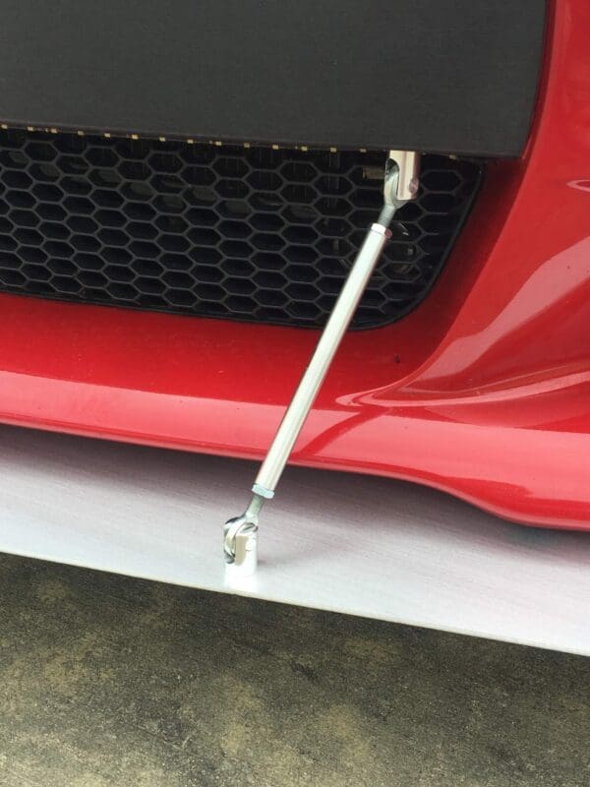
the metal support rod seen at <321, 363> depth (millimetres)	659
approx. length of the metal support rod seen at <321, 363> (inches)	9.8
